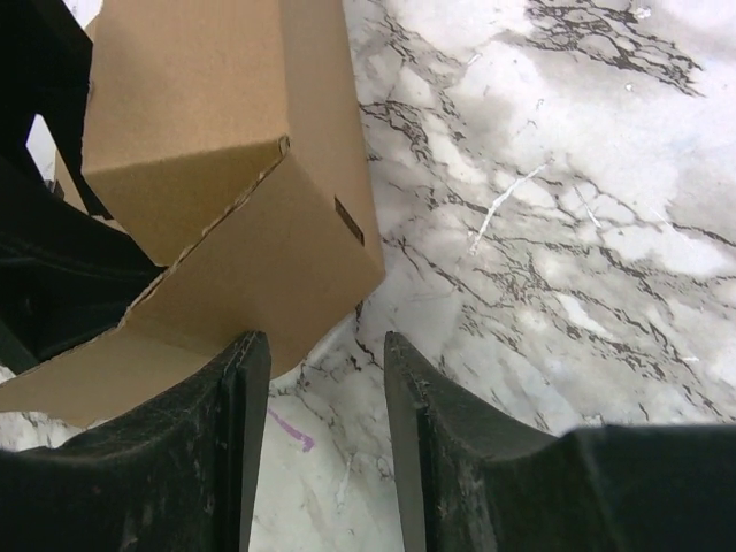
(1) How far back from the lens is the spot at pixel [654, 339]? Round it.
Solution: approx. 6 inches
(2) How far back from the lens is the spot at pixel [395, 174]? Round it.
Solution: approx. 8 inches
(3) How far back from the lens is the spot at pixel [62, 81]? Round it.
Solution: approx. 6 inches
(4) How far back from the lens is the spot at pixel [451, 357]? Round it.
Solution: approx. 7 inches
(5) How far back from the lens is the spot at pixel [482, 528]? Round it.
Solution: approx. 2 inches
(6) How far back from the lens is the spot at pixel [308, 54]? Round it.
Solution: approx. 6 inches
